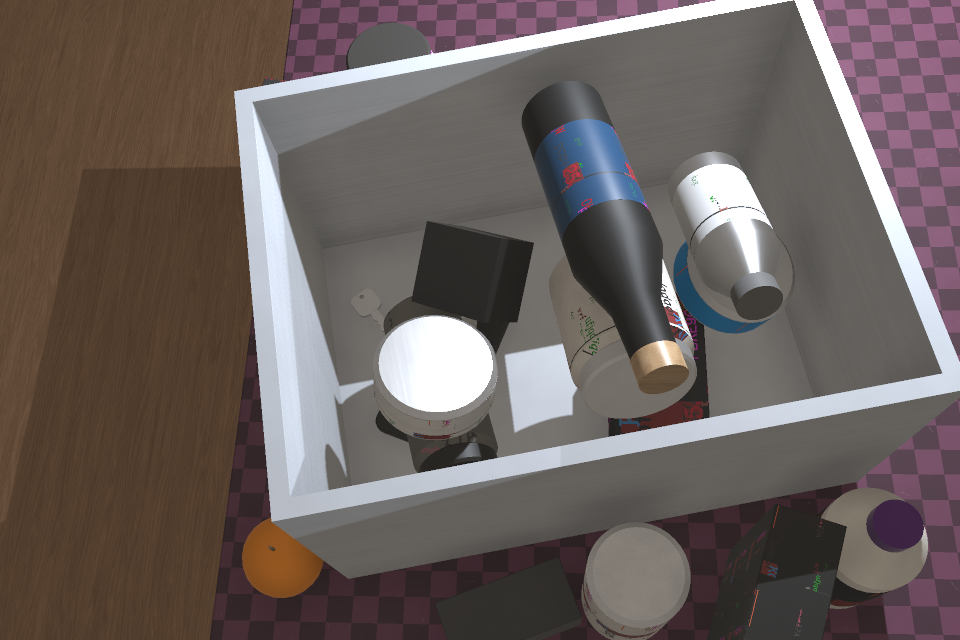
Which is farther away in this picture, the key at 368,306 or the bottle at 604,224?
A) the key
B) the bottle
A)
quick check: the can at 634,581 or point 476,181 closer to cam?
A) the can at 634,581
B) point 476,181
A)
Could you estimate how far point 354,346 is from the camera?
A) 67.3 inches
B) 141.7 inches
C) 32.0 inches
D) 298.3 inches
C)
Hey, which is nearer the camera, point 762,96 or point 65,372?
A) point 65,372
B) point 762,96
B)
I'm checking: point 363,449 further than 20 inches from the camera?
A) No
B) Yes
B)
